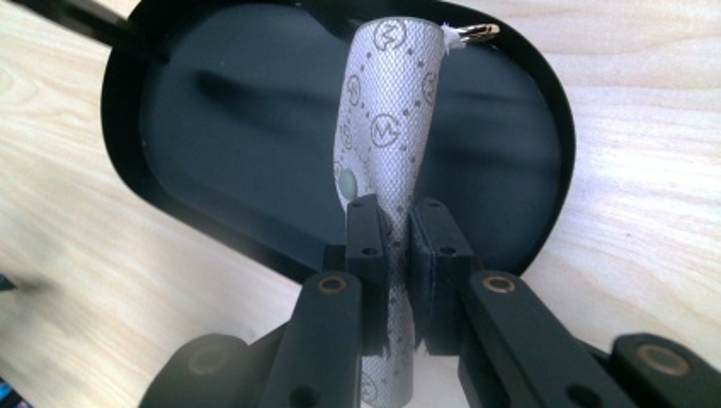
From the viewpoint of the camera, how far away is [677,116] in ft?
0.515

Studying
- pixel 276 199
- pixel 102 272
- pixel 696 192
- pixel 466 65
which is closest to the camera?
pixel 696 192

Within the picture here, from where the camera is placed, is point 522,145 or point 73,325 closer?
point 522,145

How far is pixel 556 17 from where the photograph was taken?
0.176 meters

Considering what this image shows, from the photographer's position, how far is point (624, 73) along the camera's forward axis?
0.540 feet

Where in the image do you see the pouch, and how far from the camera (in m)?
(386, 109), 0.092 m

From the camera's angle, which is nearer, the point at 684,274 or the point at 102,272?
the point at 684,274

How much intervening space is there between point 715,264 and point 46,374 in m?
0.449

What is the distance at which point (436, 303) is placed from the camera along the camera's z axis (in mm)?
78

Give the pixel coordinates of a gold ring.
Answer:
(475, 31)

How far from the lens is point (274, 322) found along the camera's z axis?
22.6 centimetres

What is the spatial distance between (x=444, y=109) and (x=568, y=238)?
8.7 cm

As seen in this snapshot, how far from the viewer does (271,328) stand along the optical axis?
22.7 centimetres

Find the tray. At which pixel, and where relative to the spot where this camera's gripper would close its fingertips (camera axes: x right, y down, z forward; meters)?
[548, 160], offset (0.081, -0.029, 0.062)

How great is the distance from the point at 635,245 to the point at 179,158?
274 mm

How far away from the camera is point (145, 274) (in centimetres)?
26.9

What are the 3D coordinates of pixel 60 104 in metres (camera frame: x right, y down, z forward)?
(-0.259, -0.087, 0.318)

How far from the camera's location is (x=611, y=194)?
165 mm

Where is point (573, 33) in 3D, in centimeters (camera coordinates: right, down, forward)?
(10.2, -8.1, 17.3)

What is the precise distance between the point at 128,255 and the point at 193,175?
0.279 feet
